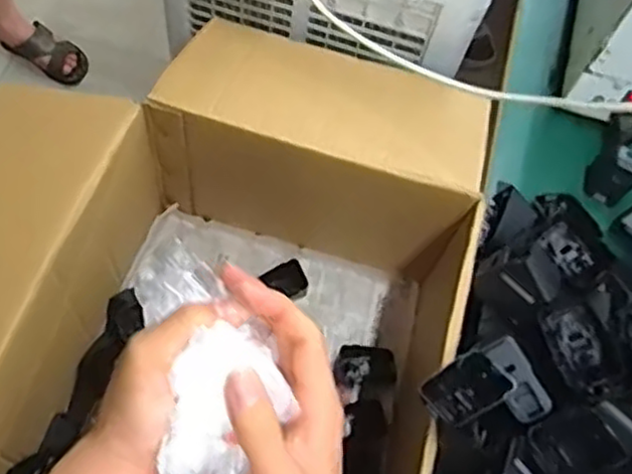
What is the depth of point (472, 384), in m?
0.571
